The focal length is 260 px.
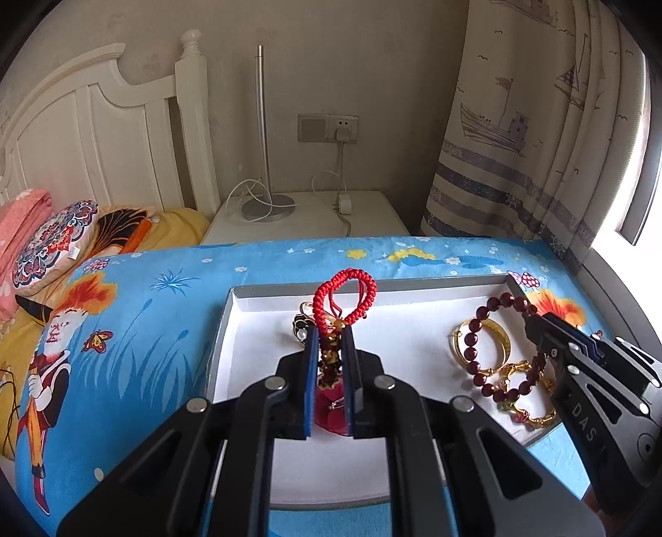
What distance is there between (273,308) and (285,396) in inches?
6.20

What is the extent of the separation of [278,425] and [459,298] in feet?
0.773

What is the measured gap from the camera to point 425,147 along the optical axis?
709 millimetres

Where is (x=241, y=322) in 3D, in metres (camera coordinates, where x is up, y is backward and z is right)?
(-0.045, -0.212, -0.078)

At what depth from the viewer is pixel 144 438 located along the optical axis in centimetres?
12.3

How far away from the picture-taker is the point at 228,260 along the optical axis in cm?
27.4

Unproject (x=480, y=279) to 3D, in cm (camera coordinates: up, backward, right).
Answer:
(-0.7, -23.2, 15.6)

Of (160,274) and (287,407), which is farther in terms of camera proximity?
(160,274)

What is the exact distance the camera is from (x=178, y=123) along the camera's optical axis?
0.551 metres

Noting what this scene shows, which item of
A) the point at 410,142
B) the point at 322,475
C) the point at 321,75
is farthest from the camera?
the point at 410,142

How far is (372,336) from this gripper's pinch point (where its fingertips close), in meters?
0.090

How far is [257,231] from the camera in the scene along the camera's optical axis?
59.6 centimetres

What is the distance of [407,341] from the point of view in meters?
0.206

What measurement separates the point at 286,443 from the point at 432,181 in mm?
863

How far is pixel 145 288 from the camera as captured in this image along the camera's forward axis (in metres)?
0.230

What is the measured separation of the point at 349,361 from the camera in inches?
3.35

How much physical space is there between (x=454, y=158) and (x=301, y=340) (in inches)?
20.71

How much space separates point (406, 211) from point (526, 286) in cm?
63.1

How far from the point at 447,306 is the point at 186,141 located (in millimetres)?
727

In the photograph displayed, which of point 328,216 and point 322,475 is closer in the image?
point 322,475

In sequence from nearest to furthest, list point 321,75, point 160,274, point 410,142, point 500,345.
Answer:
1. point 500,345
2. point 160,274
3. point 321,75
4. point 410,142

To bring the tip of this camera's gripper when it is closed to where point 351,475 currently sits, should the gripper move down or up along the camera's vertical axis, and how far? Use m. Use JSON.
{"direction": "down", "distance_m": 0.095}

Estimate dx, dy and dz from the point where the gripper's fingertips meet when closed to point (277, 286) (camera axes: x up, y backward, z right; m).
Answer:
(0.022, -0.084, -0.044)

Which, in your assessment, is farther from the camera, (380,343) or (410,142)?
(410,142)

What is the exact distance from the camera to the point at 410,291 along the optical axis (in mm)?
230

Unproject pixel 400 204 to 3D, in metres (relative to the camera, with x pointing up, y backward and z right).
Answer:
(0.232, -0.834, 0.244)

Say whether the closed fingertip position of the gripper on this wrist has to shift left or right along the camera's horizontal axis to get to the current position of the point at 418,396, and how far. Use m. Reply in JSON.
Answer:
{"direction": "right", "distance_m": 0.026}
